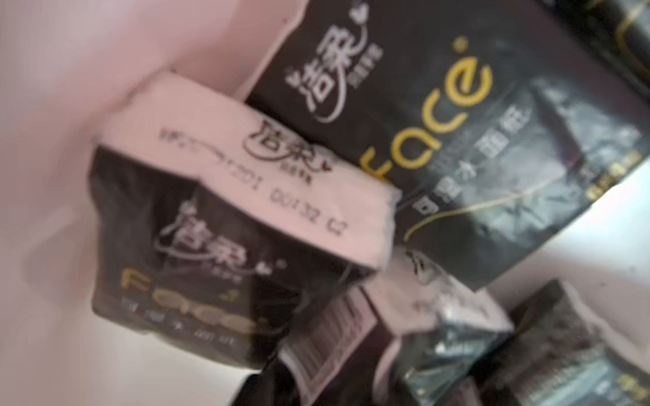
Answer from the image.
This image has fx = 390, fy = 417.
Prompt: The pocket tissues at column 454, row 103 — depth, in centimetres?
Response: About 6.2 centimetres

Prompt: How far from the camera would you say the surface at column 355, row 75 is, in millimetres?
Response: About 63 millimetres

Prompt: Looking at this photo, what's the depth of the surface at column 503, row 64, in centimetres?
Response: About 5.9 centimetres

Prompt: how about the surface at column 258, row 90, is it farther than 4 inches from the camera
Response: No

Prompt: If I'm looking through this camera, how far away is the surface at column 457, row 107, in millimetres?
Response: About 63 millimetres

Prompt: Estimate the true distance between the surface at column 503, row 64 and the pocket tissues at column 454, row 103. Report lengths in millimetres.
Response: About 9 millimetres

